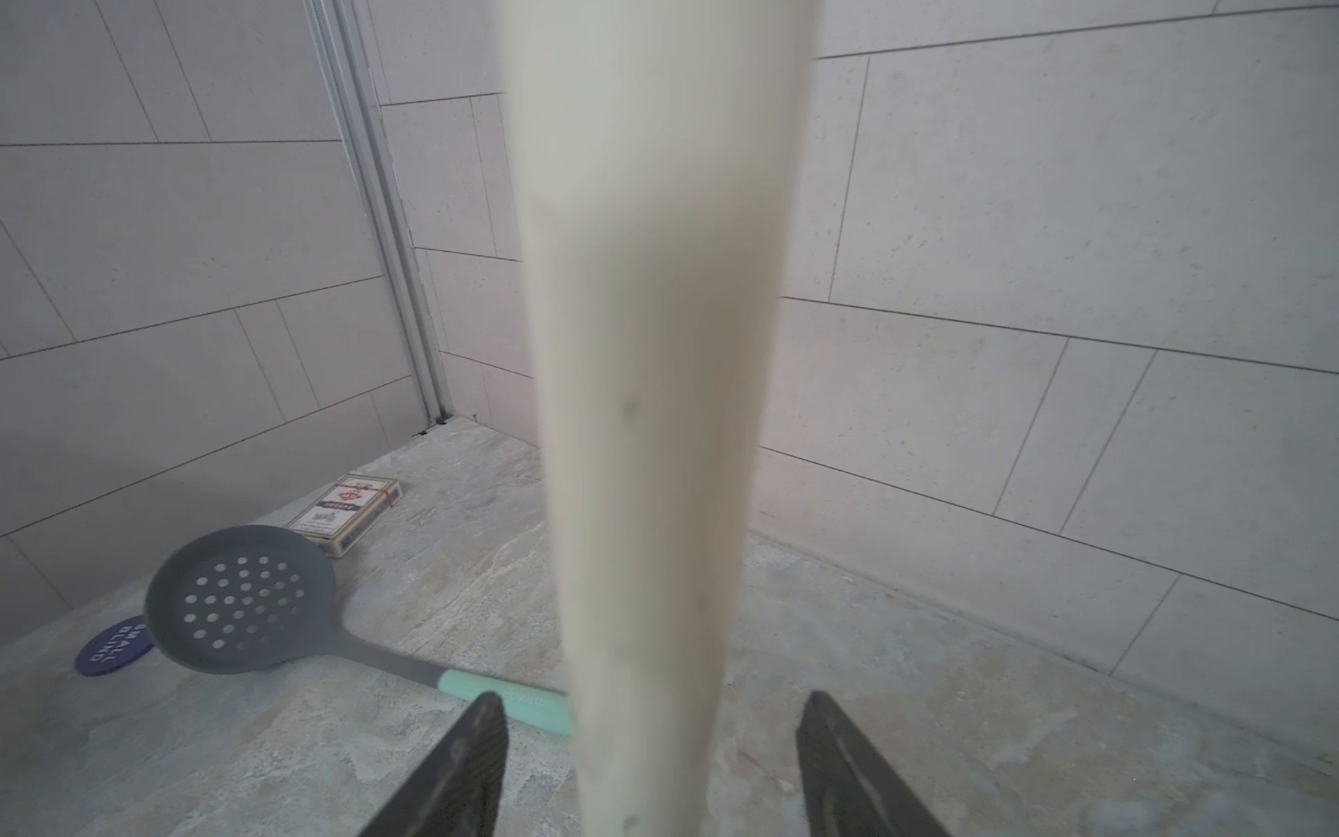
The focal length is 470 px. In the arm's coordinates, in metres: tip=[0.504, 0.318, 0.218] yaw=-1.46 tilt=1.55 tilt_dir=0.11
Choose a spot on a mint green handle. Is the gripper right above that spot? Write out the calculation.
Mint green handle: at (537, 707)
Where the gripper would land: below the image
Offset right in the image ≈ -0.079 m
Offset up in the image ≈ 0.134 m
Image right, in the arm's axes = (cos(yaw), sin(yaw)) = (cos(-1.46), sin(-1.46)) = (0.111, -0.994)
Image up, in the arm's axes = (-sin(yaw), cos(yaw)) = (0.994, 0.111)
Move = offset right × image right + offset up × image up = -0.079 × (0.111, -0.994) + 0.134 × (0.994, 0.111) = (0.124, 0.093) m
Goal = tip + move = (0.504, 0.318) + (0.124, 0.093) = (0.628, 0.411) m
Length of the move = √(0.124² + 0.093²) = 0.155 m
Lined up (within 0.02 m)? 0.155 ≥ 0.02, so no
